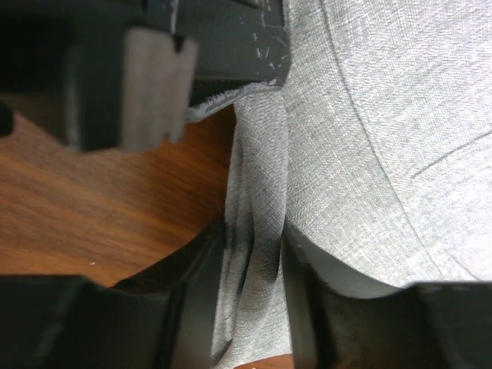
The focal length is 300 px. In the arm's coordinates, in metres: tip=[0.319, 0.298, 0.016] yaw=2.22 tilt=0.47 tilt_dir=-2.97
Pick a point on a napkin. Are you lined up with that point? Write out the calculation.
Napkin: at (369, 138)
Going straight down, the gripper lands at: (249, 225)
Error right in the image ≈ 0.058 m
Error up in the image ≈ 0.040 m
Image right, in the arm's axes = (cos(yaw), sin(yaw)) = (cos(2.22), sin(2.22)) = (-0.605, 0.797)
Image up, in the arm's axes = (-sin(yaw), cos(yaw)) = (-0.797, -0.605)
Move = error right · image right + error up · image up = 0.058 · (-0.605, 0.797) + 0.040 · (-0.797, -0.605) = (-0.067, 0.022) m
Goal = tip + move = (0.319, 0.298) + (-0.067, 0.022) = (0.252, 0.320) m
Length of the move = √((-0.067)² + 0.022²) = 0.071 m
Lined up (within 0.02 m)? 0.071 ≥ 0.02, so no
